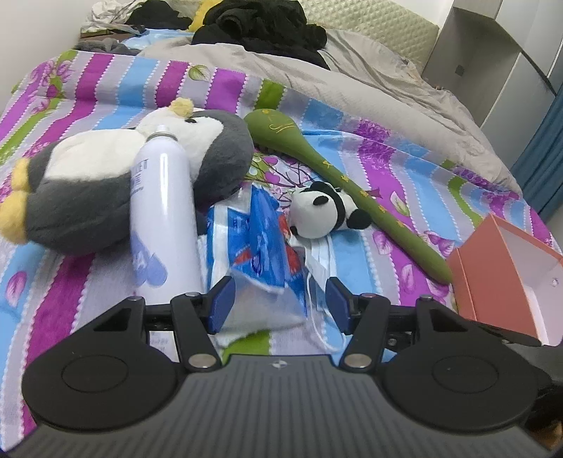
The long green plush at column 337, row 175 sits 401 millimeters from the camera.
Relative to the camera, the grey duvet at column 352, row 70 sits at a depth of 769 millimeters.
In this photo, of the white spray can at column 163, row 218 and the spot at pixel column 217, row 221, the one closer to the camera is the white spray can at column 163, row 218.
